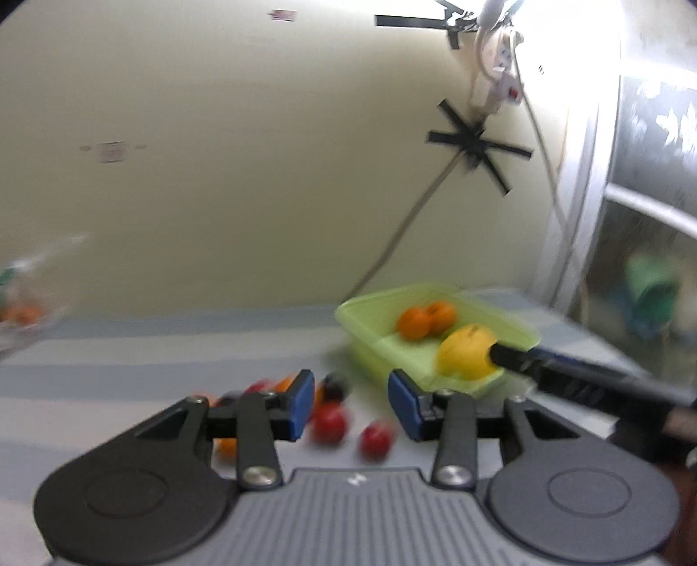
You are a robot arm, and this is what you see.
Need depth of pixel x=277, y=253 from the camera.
0.424 m.
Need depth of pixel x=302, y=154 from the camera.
0.382 m.
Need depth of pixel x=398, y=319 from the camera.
0.395 m.
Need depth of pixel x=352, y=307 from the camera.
0.353 m.
